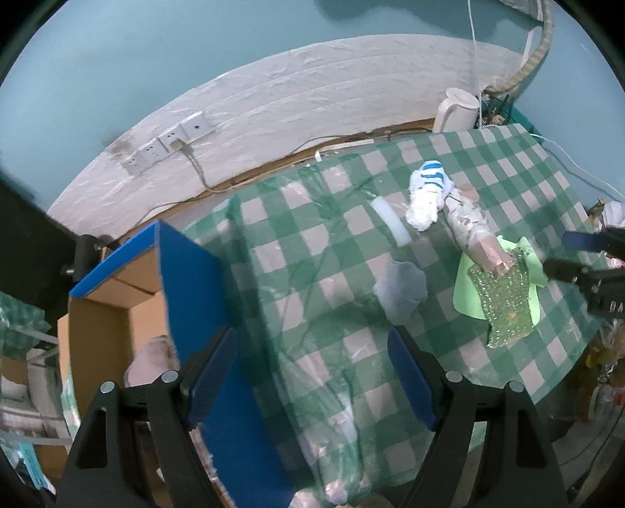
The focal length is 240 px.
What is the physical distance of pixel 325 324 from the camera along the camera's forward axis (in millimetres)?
242

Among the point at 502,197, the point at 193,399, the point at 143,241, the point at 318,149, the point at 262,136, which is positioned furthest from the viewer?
the point at 318,149

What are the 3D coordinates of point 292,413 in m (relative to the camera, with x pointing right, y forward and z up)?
(-0.018, 0.201, -0.147)

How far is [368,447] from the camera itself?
18.2 centimetres

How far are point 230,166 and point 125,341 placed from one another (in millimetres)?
668

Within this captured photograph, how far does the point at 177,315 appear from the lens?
16.3 centimetres

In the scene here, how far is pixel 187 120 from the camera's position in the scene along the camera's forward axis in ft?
1.782

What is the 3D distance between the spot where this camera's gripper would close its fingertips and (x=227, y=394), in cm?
11.4

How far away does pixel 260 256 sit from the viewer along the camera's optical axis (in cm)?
27.0

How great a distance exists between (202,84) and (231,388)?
0.688 metres

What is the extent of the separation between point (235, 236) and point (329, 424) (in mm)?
242

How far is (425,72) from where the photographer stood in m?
0.548

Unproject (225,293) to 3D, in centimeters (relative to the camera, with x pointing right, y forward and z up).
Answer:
(-9.9, 26.8, -3.5)

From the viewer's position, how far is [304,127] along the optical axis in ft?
2.315

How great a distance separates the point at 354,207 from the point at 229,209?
0.549 feet

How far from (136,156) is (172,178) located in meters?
0.169

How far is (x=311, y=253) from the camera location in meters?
0.273

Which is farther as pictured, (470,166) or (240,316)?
(470,166)

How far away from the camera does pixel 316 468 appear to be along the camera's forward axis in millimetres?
174

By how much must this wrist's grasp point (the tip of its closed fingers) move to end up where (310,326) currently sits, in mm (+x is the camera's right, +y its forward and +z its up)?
(0, 110, -29)

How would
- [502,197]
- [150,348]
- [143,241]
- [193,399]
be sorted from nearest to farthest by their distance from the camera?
[193,399] < [143,241] < [150,348] < [502,197]

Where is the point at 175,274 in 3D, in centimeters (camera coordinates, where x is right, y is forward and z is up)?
(-11.7, 18.4, -1.0)

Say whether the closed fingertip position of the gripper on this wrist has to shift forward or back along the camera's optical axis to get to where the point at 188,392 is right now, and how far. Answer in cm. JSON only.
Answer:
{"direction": "back", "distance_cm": 6.7}

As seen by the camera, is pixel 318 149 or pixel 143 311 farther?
pixel 318 149

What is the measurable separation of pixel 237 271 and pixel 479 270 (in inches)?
11.38

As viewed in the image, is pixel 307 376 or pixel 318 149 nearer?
pixel 307 376

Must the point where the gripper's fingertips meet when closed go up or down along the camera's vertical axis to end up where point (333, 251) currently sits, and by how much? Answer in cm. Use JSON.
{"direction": "up", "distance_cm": 4.9}
